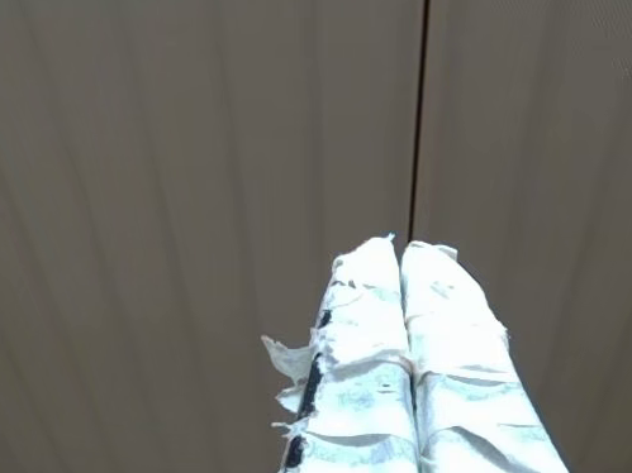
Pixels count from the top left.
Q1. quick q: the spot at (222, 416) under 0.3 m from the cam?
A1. No

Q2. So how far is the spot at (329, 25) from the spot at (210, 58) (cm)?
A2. Looks like 5.9 cm.

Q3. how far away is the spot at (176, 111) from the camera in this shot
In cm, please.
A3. Approximately 42.7 cm.

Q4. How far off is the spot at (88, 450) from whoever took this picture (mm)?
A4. Depth: 673 mm.

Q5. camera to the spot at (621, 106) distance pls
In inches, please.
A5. The depth is 16.1 in.

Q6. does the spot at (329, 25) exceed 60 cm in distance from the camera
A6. No

